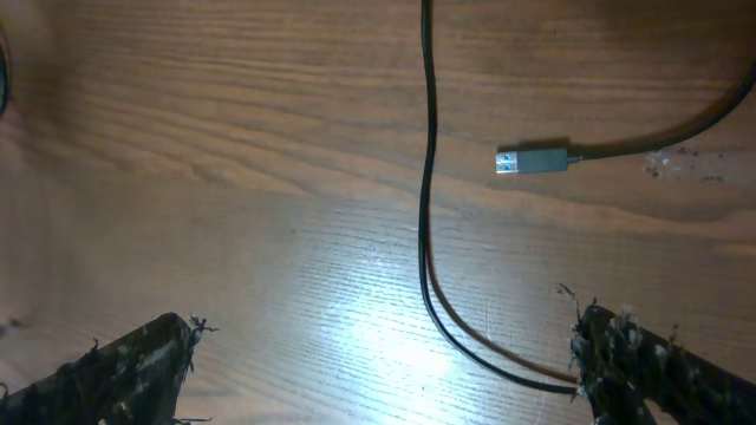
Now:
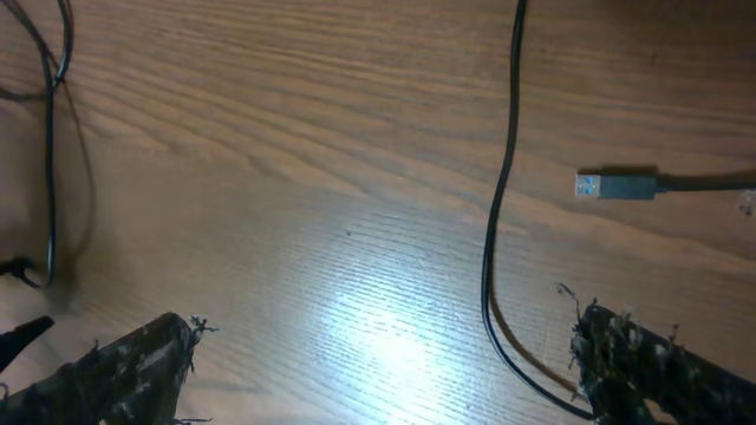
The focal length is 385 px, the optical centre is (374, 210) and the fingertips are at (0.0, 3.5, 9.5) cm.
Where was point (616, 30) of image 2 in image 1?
[516, 10]
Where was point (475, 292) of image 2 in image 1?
[417, 276]
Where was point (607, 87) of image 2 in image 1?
[515, 66]
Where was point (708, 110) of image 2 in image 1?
[608, 79]
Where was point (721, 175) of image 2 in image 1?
[627, 140]
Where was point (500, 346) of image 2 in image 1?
[445, 326]
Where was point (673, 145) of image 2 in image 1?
[582, 116]
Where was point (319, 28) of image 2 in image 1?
[243, 34]
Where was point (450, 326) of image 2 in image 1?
[398, 311]
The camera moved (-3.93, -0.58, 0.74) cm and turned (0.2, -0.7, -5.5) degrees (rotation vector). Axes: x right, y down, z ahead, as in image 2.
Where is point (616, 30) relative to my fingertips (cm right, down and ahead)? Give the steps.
Match in image 1: (516, 10)
Lens distortion: small
With the camera's turn undone = (516, 10) rotated by (-0.2, 0.7, 5.5) degrees = (540, 26)
Disparity in x = 540 − 616 = -76 px
Pixels from centre = 540 − 374 = 166 px
Depth = (focal length × move right − pixels from centre × move ahead) ÷ disparity = (385 × (-3.93) − 166 × 0.74) ÷ (-76) = (-1513.05 − 122.84) ÷ (-76) = -1635.89 ÷ (-76) = 21.5 cm
Right of the camera ≈ 13.7 cm
Down from the camera ≈ -10.2 cm
From the fingertips = (right, down, depth) − fingertips = (13.7, -10.2, 21.5) − (0.0, 3.5, 9.5) = (13.7, -13.7, 12.0) cm
Would closing now pinch that exact spot? no
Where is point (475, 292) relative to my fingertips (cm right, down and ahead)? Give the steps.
Match in image 1: (417, 276)
Lens distortion: small
With the camera's turn undone = (417, 276) rotated by (-0.2, 0.7, 5.5) degrees = (415, 282)
Disparity in x = 415 − 475 = -60 px
Pixels from centre = 415 − 374 = 41 px
Depth = (focal length × move right − pixels from centre × move ahead) ÷ disparity = (385 × (-3.93) − 41 × 0.74) ÷ (-60) = (-1513.05 − 30.34) ÷ (-60) = -1543.39 ÷ (-60) = 25.7 cm
Right of the camera = (x − centre x) × depth ÷ focal length = (475 − 374) × 25.7 ÷ 385 = 6.7 cm
Down from the camera = (y − centre y) × depth ÷ focal length = (292 − 210) × 25.7 ÷ 385 = 5.5 cm
From the fingertips = (right, down, depth) − fingertips = (6.7, 5.5, 25.7) − (0.0, 3.5, 9.5) = (6.7, 2.0, 16.2) cm
Would closing now pinch that exact spot? no
